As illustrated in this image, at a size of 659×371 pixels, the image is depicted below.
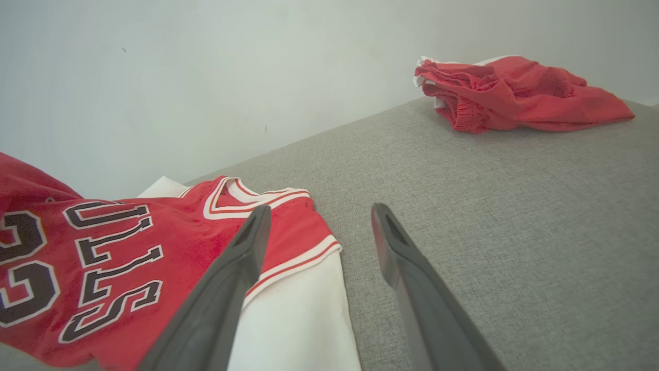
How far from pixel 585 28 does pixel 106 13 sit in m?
0.97

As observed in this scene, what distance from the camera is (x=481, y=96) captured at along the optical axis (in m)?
0.22

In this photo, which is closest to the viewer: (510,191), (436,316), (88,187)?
(436,316)

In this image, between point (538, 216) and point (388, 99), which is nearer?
point (538, 216)

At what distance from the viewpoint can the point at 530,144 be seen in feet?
0.76

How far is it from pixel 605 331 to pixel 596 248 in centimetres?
5.3

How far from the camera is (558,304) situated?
13.0cm

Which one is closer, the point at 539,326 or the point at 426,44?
the point at 539,326

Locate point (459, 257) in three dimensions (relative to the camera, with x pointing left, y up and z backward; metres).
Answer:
(-0.086, -0.036, -0.167)

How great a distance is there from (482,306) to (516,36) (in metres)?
0.63

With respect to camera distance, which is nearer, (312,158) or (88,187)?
(312,158)

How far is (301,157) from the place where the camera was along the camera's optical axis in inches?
14.18

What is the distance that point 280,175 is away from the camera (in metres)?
0.33

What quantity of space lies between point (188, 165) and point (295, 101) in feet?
1.02

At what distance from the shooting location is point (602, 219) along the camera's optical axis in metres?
0.16

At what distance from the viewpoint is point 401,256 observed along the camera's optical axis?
82 millimetres

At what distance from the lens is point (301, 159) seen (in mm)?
353

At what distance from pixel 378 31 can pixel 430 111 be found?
0.26 meters

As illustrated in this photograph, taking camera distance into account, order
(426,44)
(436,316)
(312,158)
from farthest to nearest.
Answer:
(426,44) > (312,158) > (436,316)

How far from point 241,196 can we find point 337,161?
0.12 meters

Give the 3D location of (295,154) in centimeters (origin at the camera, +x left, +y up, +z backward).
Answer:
(5.5, 7.5, -38.1)

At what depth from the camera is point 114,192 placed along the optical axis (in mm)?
637

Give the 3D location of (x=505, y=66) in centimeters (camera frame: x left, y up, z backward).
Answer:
(-20.7, 16.3, -29.0)
